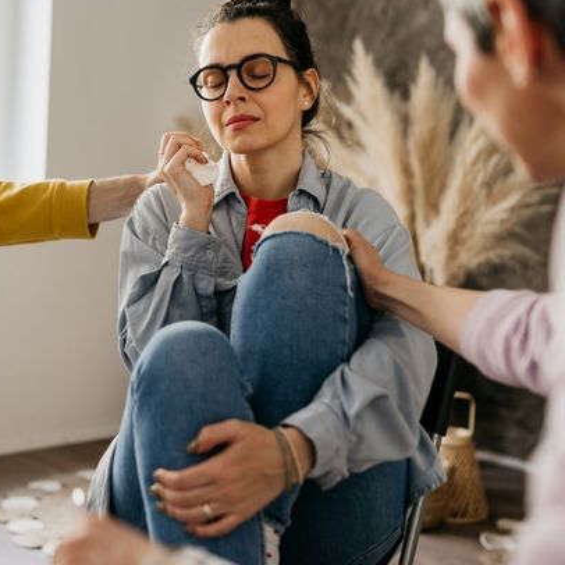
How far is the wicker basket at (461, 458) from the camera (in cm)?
286.9
